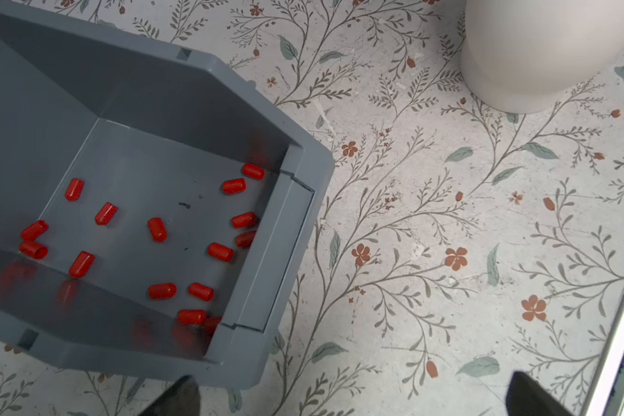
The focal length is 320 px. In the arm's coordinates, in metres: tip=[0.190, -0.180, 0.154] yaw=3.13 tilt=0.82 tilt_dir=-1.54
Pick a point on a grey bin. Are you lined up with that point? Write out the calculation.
Grey bin: pixel (283, 244)
Where the gripper would land, going straight down: (357, 357)
Error right in the picture ~ -0.045 m
Error up in the picture ~ 0.064 m
Picture right, in the arm's axes = (cos(yaw), sin(yaw)) = (cos(3.13), sin(3.13)) = (-1.000, 0.012)
Picture up, in the arm's axes = (-sin(yaw), cos(yaw)) = (-0.012, -1.000)
Move = error right * picture right + error up * picture up = -0.045 * (-1.000, 0.012) + 0.064 * (-0.012, -1.000) = (0.044, -0.065) m
New position = tip + move = (0.190, -0.180) + (0.044, -0.065) = (0.234, -0.245) m
Length of the move = sqrt(0.044**2 + (-0.065)**2) = 0.078 m
Lined up (within 0.02 m)? 0.078 >= 0.02, so no
